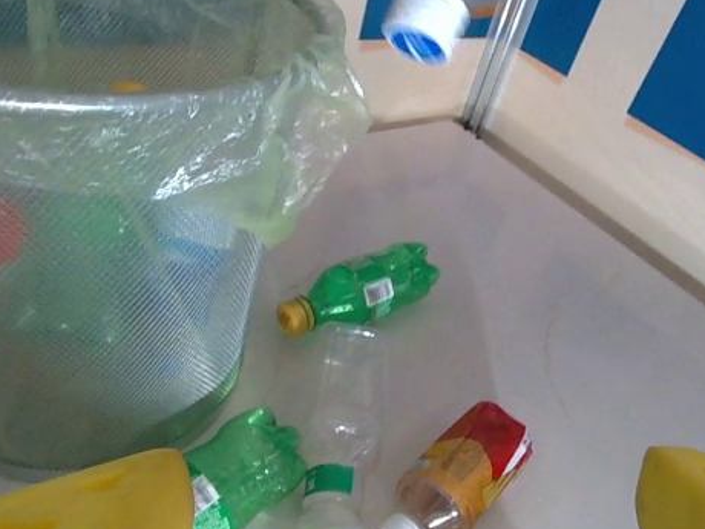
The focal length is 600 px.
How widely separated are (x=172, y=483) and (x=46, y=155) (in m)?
0.18

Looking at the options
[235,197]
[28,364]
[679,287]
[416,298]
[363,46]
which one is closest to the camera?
[235,197]

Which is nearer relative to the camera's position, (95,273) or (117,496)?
(117,496)

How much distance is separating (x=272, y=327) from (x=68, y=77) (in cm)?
25.0

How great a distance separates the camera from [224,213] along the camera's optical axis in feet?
0.94

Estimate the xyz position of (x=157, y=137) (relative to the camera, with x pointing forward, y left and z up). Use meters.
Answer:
(0.237, 0.075, 0.049)

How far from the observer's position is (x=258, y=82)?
0.25m

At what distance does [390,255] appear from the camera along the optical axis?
1.828ft

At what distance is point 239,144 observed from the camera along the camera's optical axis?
258mm

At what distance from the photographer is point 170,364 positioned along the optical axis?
360mm

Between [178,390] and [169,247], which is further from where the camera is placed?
[178,390]

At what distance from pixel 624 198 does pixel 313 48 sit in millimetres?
692

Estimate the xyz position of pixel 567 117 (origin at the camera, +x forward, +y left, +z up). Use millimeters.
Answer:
(886, -327, 223)

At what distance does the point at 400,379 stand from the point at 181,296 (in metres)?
0.25

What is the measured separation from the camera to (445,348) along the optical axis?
56.2 cm

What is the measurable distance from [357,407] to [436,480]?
7.1cm

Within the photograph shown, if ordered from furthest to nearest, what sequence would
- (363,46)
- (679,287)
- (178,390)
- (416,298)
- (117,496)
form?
(363,46) → (679,287) → (416,298) → (178,390) → (117,496)

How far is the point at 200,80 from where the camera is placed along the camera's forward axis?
0.43 metres

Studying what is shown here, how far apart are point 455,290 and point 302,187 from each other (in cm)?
33.4

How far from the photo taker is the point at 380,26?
790 millimetres

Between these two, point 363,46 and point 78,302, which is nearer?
point 78,302

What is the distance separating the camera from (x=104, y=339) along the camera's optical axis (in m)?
0.32

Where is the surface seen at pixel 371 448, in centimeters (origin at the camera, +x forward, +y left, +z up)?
(41.4, -1.4, -12.6)
